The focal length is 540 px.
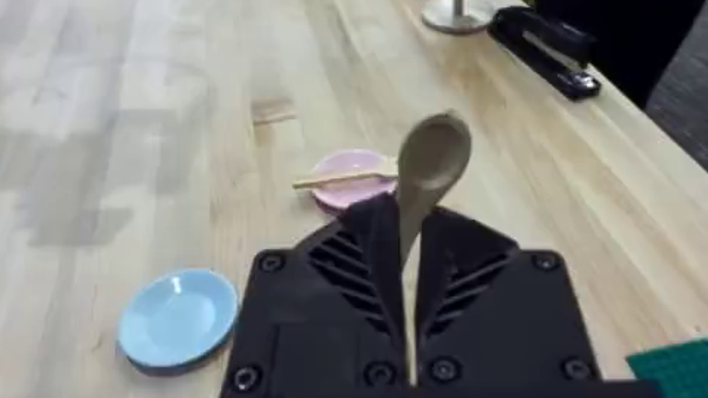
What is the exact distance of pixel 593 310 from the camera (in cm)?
37.9

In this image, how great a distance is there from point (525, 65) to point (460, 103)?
120mm

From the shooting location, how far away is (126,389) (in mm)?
360

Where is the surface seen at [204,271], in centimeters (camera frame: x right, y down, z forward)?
(-11.0, 5.4, 41.3)

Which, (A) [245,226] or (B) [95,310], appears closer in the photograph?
(B) [95,310]

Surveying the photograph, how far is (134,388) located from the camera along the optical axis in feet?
1.183

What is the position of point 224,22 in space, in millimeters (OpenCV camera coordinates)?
(-174, -240, 747)

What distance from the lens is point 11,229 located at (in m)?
0.474

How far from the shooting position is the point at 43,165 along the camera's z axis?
535 millimetres

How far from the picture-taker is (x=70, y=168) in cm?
52.9

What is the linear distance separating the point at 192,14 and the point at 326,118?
1.076 feet

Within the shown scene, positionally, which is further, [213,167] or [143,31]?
[143,31]

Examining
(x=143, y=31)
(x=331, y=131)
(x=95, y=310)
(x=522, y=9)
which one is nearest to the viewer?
(x=95, y=310)

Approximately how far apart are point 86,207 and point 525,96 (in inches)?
17.68

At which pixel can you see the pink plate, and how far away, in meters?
[359, 165], 0.506 meters

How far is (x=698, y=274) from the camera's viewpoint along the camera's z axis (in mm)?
396

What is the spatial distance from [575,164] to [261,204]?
0.966 feet

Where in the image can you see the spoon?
[425, 183]

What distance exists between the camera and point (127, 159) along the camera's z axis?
535mm
